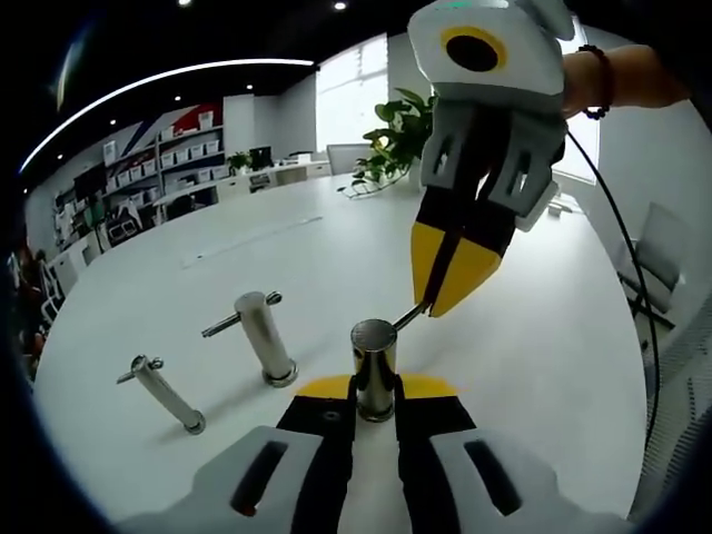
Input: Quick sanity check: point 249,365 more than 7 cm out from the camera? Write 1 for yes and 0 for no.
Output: 1
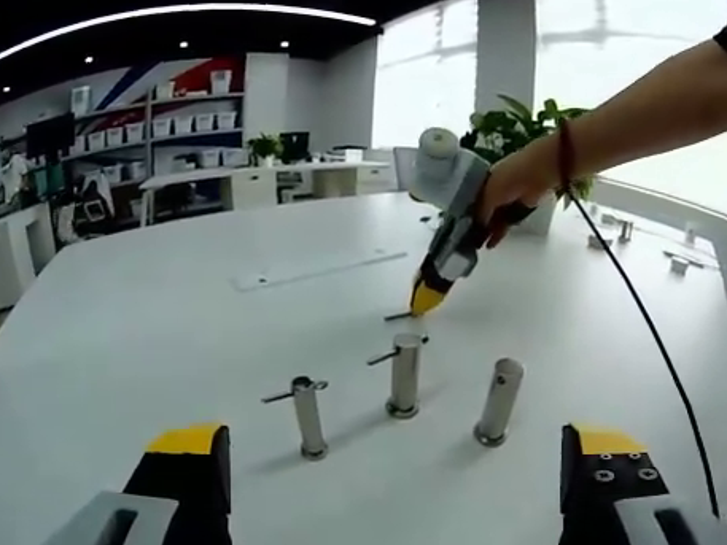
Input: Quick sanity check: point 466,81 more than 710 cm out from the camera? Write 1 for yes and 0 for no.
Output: 0
